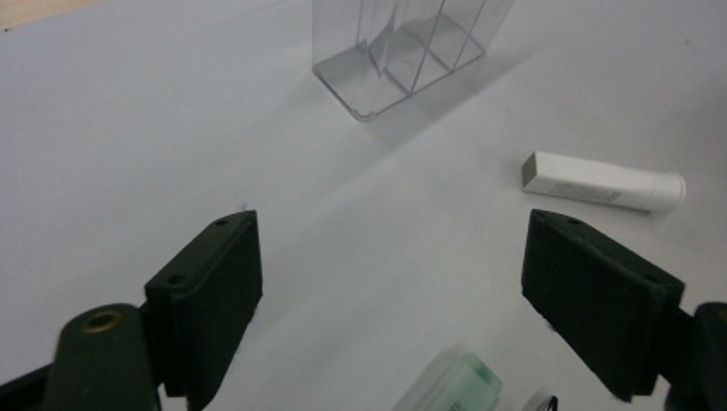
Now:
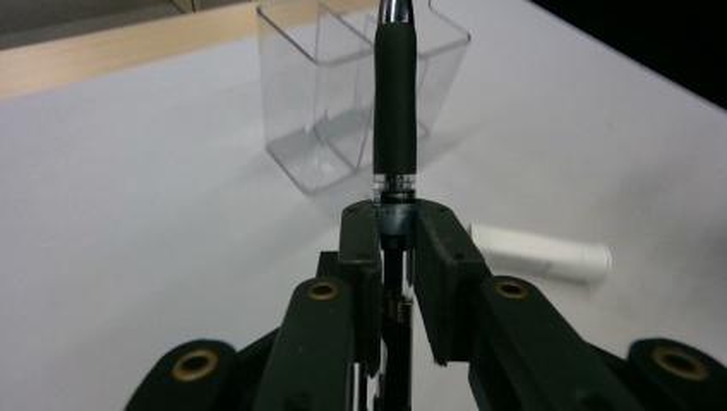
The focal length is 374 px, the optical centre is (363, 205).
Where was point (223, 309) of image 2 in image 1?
[285, 236]
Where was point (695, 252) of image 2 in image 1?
out of view
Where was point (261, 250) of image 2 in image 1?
[317, 179]
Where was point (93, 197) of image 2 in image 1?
[145, 126]
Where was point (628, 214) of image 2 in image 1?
[702, 141]
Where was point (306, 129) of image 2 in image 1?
[367, 43]
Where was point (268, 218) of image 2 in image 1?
[321, 145]
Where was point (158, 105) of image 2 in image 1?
[196, 26]
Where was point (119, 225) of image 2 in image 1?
[174, 153]
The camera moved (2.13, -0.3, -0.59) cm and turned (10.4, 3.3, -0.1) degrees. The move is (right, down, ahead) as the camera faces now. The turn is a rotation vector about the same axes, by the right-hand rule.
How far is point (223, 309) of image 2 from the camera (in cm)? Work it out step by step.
Match in image 1: (285, 236)
Lens distortion: small
Without the rotation = (285, 236) rotated by (-10.4, -3.3, 0.1) degrees = (259, 307)
Disparity in x = 259 - 223 = 36 px
Pixels from centre = 259 - 363 = -104 px
Depth = (focal length · move right - pixels from centre · move ahead) / disparity = (374 · 2.13 - (-104) · (-0.59)) / 36 = (796.62 - 61.36) / 36 = 735.26 / 36 = 20.4 cm
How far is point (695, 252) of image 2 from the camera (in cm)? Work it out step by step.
Match in image 1: out of view, so can't triangulate
Depth by eye ≈ 28.2 cm
